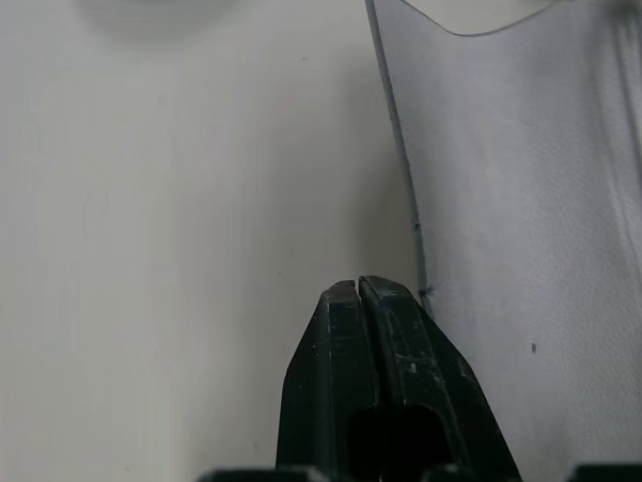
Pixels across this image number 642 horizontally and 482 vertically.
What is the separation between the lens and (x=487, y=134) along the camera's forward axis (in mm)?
120

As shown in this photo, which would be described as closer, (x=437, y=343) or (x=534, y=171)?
(x=437, y=343)

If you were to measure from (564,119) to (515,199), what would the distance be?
26 millimetres

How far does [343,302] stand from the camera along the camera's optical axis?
0.08 metres

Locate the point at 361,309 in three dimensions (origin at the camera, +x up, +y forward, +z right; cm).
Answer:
(-1.3, 8.0, 0.8)

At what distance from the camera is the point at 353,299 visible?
0.08 metres

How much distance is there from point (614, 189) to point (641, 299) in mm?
29

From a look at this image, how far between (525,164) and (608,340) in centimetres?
5.1

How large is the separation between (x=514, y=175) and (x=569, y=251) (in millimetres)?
25

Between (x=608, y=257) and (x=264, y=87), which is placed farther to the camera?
(x=264, y=87)

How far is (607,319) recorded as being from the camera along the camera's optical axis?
0.353 ft

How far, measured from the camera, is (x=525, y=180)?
0.385 ft

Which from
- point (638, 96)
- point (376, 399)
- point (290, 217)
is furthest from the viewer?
point (290, 217)

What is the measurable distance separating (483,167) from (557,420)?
2.78 inches

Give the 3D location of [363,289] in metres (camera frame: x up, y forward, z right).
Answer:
(-0.010, 0.087, 0.009)

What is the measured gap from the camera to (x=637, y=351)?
0.341 feet

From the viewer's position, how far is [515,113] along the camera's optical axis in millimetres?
119

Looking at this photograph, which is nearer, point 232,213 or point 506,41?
point 506,41

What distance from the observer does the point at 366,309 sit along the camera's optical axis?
80mm

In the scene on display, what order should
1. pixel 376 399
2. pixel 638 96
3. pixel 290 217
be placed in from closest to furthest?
pixel 376 399 < pixel 638 96 < pixel 290 217

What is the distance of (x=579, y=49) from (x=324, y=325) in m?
0.10

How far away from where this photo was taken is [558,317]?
0.11 metres

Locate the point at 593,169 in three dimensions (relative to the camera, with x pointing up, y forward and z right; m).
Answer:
(0.019, 0.112, 0.073)
